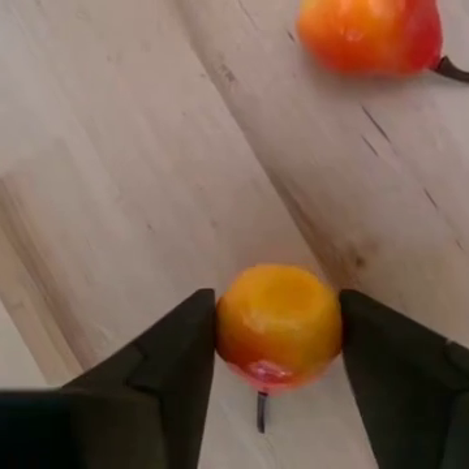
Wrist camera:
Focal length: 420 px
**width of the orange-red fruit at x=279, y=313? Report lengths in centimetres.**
2.7 centimetres

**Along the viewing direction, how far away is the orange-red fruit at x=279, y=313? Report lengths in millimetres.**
92 millimetres

